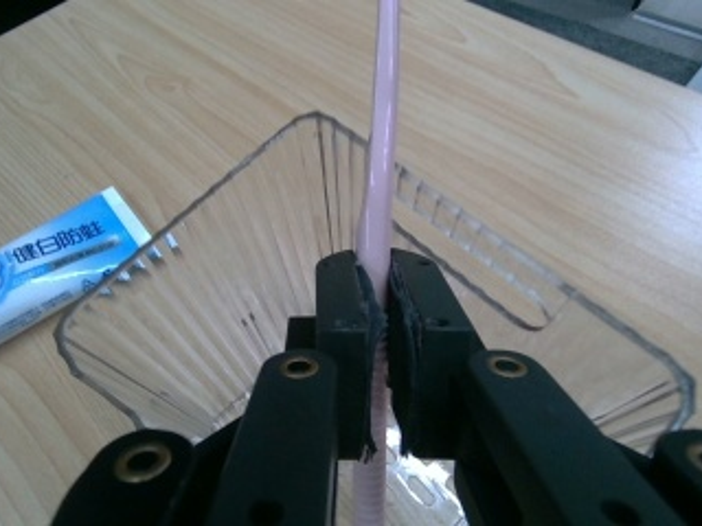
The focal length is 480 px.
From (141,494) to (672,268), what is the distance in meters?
0.26

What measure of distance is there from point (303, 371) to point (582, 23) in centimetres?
153.9

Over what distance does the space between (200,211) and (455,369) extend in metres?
0.09

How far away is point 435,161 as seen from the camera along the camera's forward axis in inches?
10.81

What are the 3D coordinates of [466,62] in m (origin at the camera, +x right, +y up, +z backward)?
(0.076, 0.133, -0.318)

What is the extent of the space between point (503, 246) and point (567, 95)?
0.13 meters

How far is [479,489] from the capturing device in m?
0.07

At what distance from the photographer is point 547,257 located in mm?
239

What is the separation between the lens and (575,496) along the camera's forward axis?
49 millimetres

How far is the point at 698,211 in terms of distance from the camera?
249mm

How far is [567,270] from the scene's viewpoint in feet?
0.77

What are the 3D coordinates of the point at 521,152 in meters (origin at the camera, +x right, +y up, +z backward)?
(0.097, 0.063, -0.276)

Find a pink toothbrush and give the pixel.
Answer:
(378, 165)

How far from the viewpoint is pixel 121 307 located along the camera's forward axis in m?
0.12

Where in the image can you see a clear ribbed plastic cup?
(196, 286)

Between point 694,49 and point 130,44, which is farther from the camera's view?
point 694,49

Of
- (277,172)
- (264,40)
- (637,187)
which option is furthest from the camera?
(264,40)

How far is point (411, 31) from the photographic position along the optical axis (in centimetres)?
33.7

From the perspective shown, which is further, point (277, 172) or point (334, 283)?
point (277, 172)
